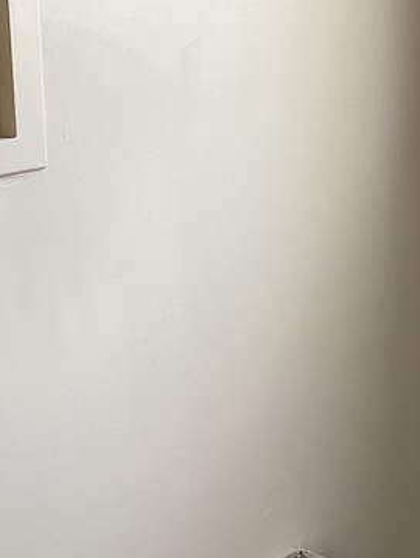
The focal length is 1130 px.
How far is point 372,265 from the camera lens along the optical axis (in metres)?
1.73

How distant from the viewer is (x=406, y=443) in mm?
1884

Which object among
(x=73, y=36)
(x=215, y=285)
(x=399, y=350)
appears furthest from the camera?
(x=399, y=350)

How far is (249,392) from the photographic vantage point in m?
1.57

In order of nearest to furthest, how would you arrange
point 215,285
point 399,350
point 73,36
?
1. point 73,36
2. point 215,285
3. point 399,350

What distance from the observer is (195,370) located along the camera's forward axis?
4.85 ft

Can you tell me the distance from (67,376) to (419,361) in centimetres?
75

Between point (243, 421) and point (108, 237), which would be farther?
point (243, 421)

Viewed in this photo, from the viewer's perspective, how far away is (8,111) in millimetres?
1196

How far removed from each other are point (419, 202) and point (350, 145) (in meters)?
0.21

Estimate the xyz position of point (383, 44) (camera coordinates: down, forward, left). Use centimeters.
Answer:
(-35, 166, -26)

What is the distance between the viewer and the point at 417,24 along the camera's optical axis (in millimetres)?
1720

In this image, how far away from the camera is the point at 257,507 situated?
1615mm

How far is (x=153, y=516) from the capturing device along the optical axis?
146 cm

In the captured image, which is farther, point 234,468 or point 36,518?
point 234,468

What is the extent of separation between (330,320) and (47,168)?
0.59 m

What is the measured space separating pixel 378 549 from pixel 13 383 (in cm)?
84

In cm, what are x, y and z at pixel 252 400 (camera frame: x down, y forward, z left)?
(17, 157, -6)

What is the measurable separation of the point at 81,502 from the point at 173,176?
0.41 m

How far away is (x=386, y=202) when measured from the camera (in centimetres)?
173

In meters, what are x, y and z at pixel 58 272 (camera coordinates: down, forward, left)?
(-0.01, 1.28, 0.17)

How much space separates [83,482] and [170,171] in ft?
1.27

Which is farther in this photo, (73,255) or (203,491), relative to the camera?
(203,491)
